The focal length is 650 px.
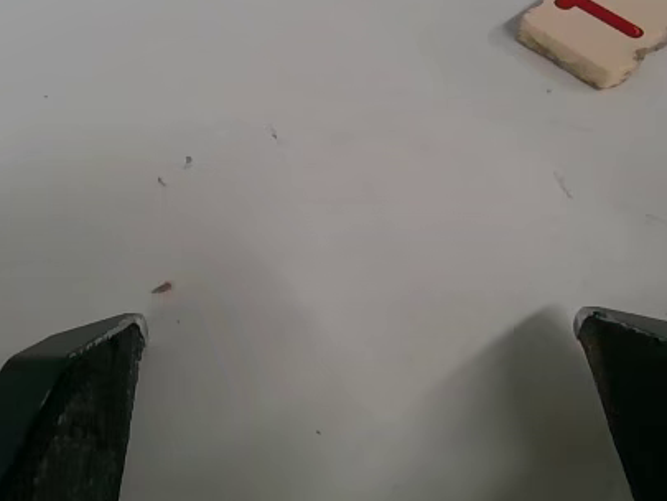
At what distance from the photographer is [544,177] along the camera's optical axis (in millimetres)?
129

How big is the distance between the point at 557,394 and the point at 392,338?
0.027 metres

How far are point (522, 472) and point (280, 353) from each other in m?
0.040

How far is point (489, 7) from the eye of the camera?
160 millimetres

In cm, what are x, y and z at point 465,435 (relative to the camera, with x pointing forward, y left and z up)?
(9.7, -1.9, -2.8)

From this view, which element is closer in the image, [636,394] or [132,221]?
[636,394]

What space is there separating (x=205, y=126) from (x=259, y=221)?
1.03 inches

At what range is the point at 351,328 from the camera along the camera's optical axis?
10.6cm

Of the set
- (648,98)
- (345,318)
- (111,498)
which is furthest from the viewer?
(648,98)

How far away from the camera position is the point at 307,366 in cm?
10.1

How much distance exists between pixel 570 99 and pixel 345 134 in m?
0.051

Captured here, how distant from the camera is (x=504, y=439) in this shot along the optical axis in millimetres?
97

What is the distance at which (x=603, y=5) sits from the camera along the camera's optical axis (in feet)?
0.524

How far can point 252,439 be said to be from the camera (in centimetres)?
9.4

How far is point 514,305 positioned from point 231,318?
4.7 centimetres

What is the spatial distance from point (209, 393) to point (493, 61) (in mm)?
98

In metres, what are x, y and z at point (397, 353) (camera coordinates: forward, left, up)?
(0.104, -0.010, -0.016)

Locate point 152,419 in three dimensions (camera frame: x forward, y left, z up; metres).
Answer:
(0.094, 0.027, -0.025)

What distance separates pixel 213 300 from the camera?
0.349 feet

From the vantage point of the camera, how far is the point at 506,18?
0.517 feet

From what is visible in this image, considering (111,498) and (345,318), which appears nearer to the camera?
(111,498)

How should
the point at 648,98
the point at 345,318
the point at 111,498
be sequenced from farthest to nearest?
1. the point at 648,98
2. the point at 345,318
3. the point at 111,498

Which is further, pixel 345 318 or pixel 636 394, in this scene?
pixel 345 318
